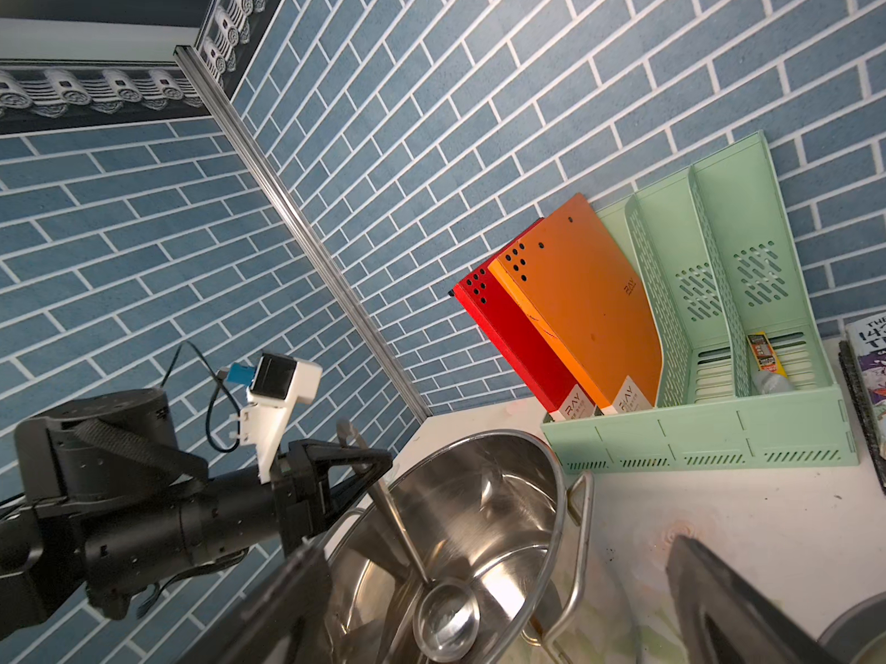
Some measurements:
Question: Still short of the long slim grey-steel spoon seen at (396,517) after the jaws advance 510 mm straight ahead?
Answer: no

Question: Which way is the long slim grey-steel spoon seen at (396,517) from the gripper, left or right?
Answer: left

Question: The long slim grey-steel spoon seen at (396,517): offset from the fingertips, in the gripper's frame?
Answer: left by 96 mm, down by 232 mm, forward by 206 mm

